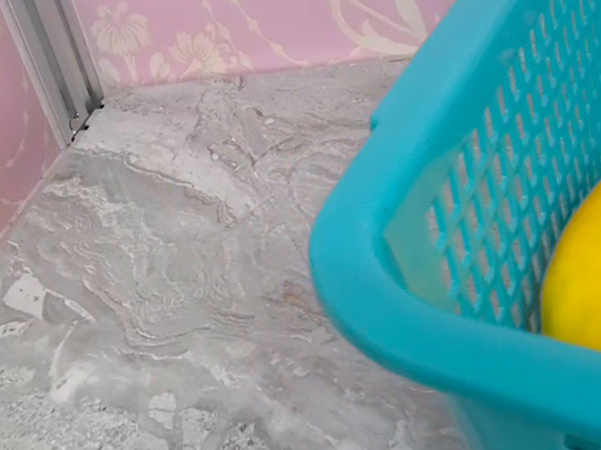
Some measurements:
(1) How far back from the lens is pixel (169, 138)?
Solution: 390 mm
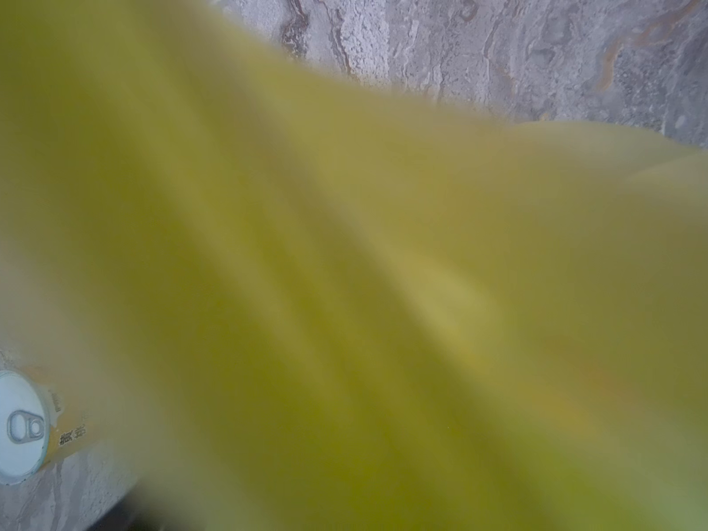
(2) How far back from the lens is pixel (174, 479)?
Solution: 70 mm
